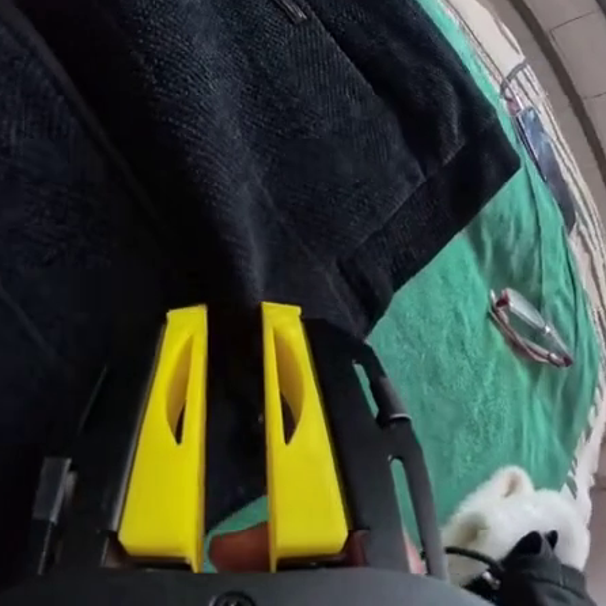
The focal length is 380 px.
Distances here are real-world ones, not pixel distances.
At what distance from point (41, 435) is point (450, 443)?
0.930 feet

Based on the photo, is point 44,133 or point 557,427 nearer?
point 44,133

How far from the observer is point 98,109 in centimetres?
14.2

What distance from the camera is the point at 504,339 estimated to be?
341 mm

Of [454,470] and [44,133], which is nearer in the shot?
[44,133]

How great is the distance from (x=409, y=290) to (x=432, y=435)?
11.2 centimetres

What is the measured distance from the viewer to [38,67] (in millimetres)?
126

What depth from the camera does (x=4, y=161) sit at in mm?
118

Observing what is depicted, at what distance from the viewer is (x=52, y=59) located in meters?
0.13

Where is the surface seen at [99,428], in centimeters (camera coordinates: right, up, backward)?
(-4.4, -2.7, -7.2)

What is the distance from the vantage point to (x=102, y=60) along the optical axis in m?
0.13

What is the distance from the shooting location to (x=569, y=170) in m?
0.48

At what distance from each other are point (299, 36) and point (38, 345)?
230 millimetres

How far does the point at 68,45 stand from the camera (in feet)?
0.43

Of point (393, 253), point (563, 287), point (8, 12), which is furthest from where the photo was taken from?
point (563, 287)

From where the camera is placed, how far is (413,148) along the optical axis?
25.7 centimetres

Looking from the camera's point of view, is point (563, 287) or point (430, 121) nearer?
point (430, 121)

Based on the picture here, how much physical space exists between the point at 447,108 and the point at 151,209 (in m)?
0.23

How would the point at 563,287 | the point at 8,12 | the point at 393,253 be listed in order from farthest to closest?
1. the point at 563,287
2. the point at 393,253
3. the point at 8,12

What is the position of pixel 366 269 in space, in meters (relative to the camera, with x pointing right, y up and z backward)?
(0.037, 0.020, -0.225)

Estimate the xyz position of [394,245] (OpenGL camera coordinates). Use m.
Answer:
(0.059, 0.037, -0.243)

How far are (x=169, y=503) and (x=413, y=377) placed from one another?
23.3 centimetres

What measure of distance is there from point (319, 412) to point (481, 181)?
0.27 metres
